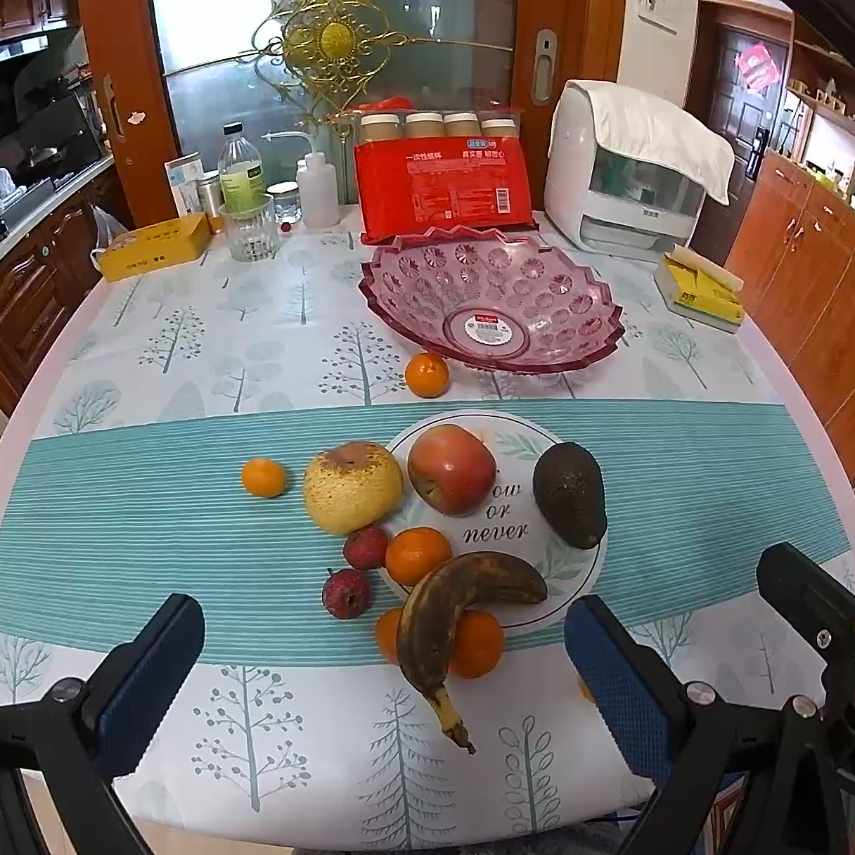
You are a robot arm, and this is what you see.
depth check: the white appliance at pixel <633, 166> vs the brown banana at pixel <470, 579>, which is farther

white appliance

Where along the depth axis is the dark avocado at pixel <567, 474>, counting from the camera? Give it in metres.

0.298

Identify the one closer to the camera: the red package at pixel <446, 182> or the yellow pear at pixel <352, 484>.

yellow pear

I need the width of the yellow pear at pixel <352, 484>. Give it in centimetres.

7.1

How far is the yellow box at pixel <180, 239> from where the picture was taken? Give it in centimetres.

55.3

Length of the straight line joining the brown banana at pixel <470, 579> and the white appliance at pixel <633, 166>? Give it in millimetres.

648

